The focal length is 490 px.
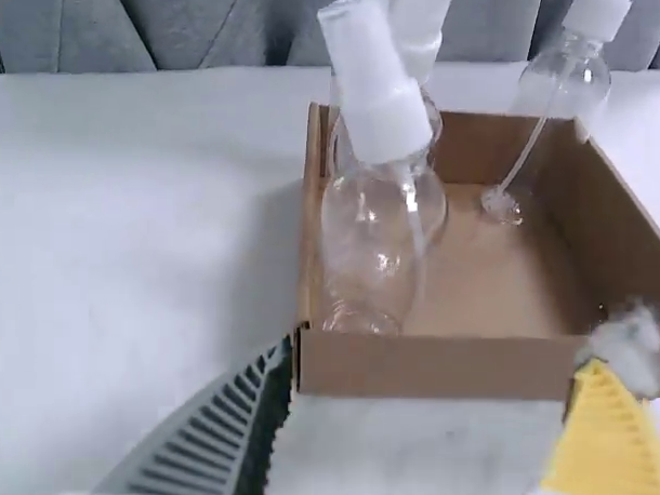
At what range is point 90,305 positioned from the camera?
0.796 ft

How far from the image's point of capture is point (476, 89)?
415 mm

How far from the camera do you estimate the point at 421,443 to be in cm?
19.6

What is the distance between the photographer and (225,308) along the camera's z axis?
24.3 cm

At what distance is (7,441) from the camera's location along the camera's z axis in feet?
0.629

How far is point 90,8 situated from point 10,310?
0.788 feet

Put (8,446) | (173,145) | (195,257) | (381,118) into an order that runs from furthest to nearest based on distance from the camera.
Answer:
1. (173,145)
2. (195,257)
3. (8,446)
4. (381,118)

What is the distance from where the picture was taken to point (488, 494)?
183 mm

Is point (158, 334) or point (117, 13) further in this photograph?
point (117, 13)

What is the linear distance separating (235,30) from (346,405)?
311mm

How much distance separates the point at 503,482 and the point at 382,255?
0.100 metres

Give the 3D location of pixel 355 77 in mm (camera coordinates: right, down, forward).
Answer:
(7, -46, 132)

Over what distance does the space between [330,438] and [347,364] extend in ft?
0.102

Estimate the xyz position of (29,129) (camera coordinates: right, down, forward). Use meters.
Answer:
(-0.217, -0.086, 0.357)

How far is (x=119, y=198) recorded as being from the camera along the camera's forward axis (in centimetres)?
30.4

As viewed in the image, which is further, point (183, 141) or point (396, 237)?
point (183, 141)

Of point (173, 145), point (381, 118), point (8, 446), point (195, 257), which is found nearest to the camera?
point (381, 118)

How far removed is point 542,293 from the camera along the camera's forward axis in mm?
257

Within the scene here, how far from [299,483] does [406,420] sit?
0.050 meters

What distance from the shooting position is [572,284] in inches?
10.31

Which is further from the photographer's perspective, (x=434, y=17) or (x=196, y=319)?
(x=196, y=319)

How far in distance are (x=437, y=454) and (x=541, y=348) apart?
5.8cm

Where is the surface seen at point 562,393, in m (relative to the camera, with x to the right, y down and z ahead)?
(0.099, 0.063, 0.208)
